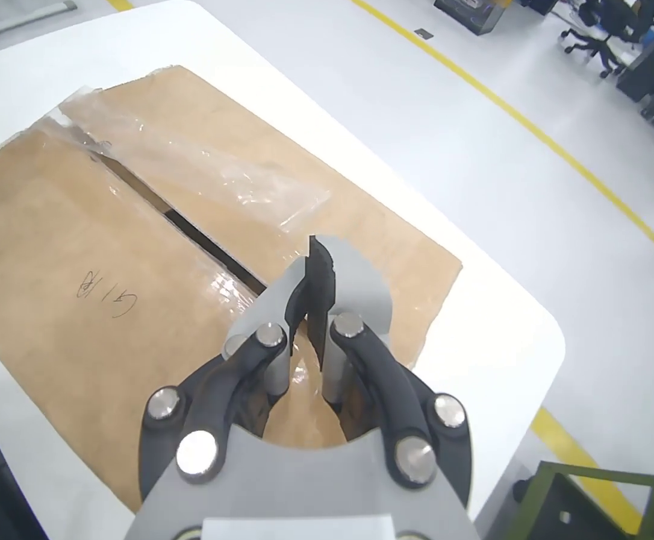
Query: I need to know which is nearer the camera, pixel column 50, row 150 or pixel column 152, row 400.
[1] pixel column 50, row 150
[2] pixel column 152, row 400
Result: [2]
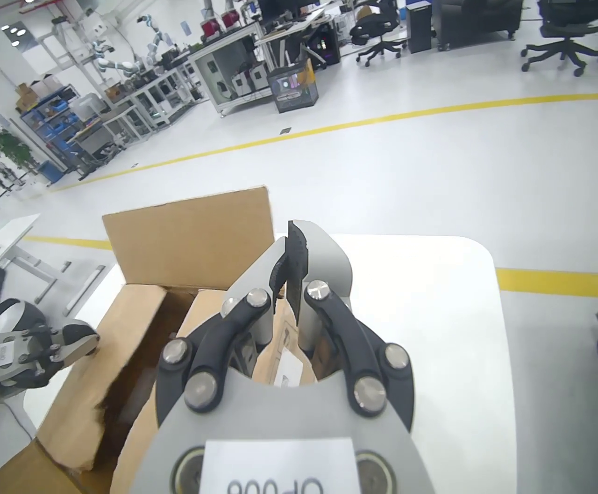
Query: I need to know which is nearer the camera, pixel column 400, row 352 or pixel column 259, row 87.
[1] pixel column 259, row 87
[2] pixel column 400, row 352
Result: [2]
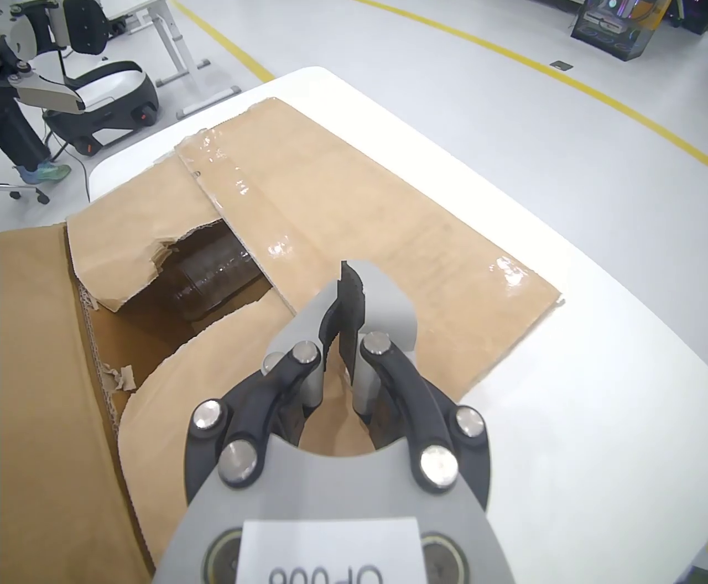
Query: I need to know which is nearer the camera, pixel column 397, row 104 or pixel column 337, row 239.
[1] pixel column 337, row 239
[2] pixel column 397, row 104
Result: [1]
